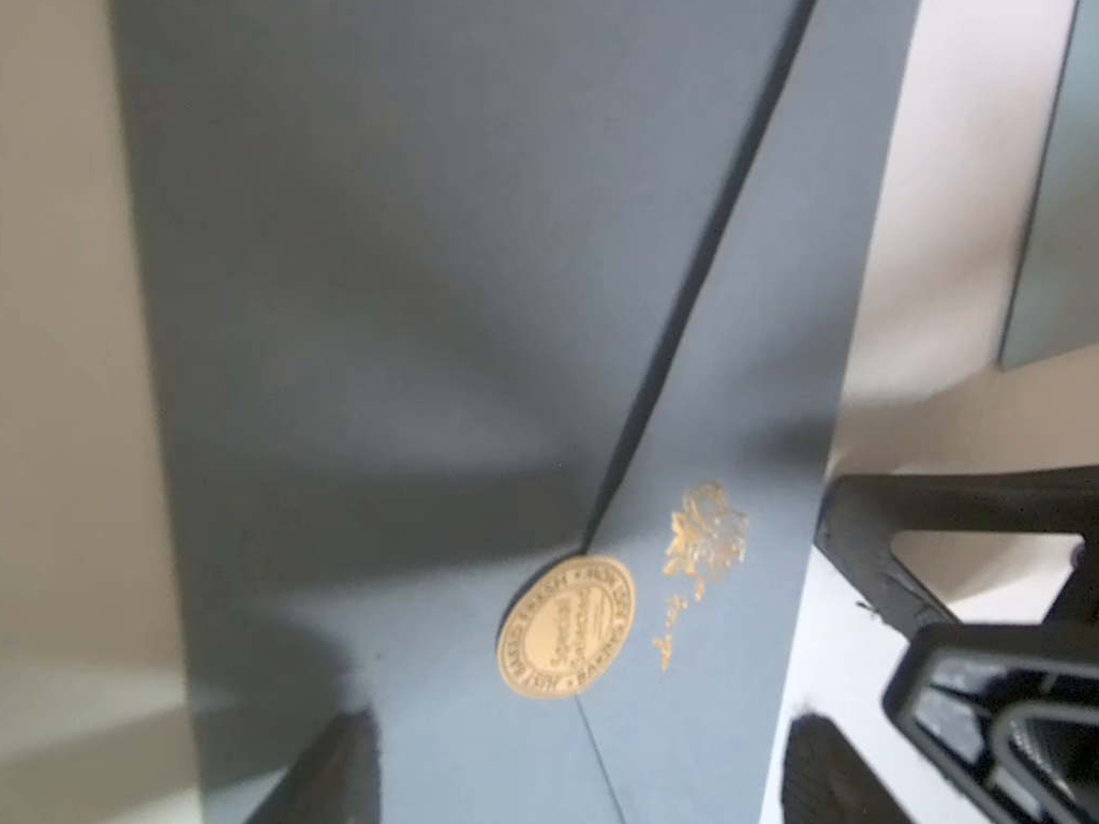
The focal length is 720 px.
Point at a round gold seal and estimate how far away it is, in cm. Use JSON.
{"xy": [568, 624], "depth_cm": 11.9}
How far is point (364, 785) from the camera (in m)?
0.090
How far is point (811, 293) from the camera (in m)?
0.122
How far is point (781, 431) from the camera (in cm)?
13.1
